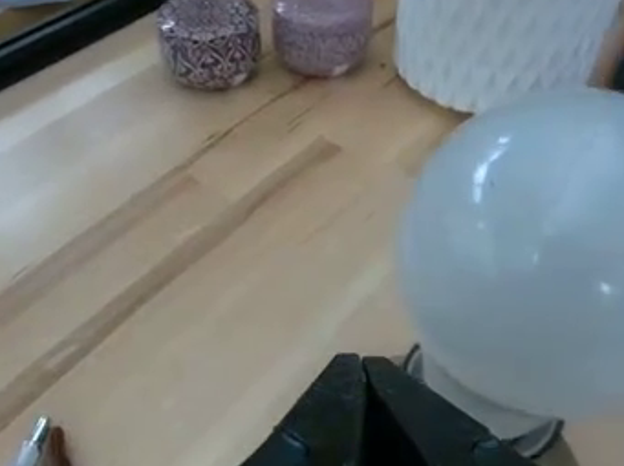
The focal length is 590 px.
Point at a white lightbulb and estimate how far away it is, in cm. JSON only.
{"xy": [580, 254], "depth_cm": 9.1}
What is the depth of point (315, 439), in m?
0.071
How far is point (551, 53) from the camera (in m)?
0.303
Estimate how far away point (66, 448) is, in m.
0.219
